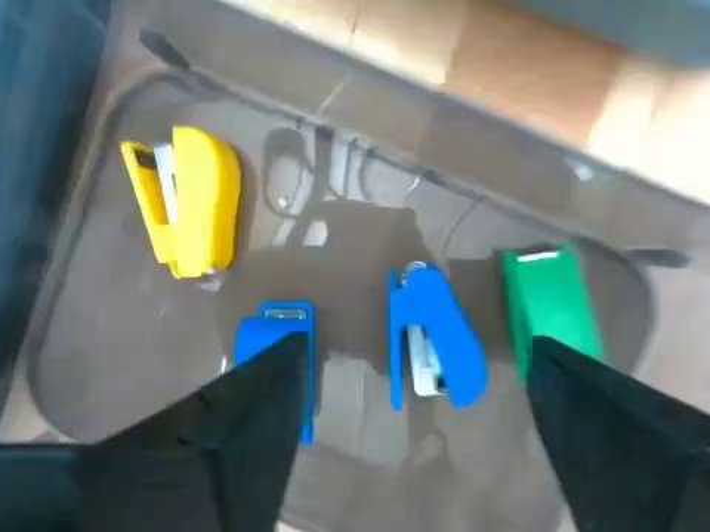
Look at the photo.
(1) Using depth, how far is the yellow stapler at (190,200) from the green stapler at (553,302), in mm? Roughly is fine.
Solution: approximately 95mm
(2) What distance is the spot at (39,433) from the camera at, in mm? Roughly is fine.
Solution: approximately 146mm
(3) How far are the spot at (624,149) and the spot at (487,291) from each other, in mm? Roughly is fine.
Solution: approximately 57mm
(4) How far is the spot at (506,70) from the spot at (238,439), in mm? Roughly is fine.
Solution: approximately 119mm
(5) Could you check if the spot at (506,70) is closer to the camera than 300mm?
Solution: yes
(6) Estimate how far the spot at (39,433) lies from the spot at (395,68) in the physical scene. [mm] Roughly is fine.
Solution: approximately 151mm
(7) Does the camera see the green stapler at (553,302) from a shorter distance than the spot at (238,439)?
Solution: no
